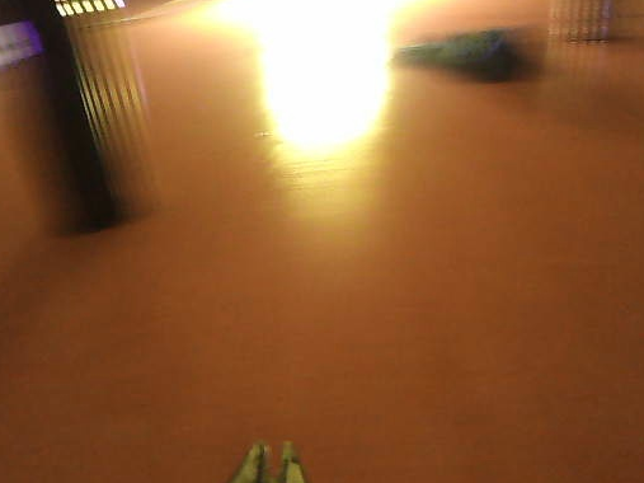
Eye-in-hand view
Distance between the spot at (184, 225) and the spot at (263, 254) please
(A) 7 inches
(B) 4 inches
(B)
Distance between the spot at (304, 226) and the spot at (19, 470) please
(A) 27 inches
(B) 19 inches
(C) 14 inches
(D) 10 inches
(D)
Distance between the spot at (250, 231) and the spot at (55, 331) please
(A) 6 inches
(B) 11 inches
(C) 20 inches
(A)
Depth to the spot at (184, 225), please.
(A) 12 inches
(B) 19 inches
(B)
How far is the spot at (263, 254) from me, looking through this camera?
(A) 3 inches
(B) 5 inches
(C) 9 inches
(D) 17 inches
(D)
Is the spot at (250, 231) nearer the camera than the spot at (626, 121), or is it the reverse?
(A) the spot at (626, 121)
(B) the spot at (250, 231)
(B)
